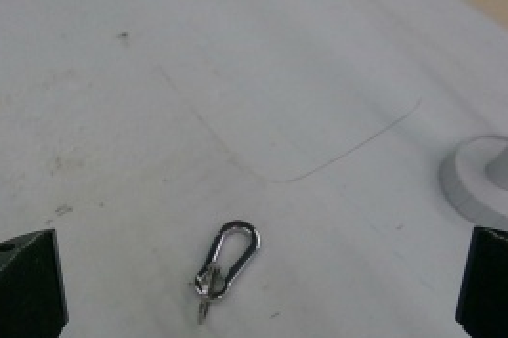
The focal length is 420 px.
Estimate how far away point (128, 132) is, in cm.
25.5
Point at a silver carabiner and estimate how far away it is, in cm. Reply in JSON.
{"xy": [211, 285], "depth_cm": 20.8}
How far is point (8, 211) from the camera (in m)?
0.23
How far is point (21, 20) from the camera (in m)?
0.30
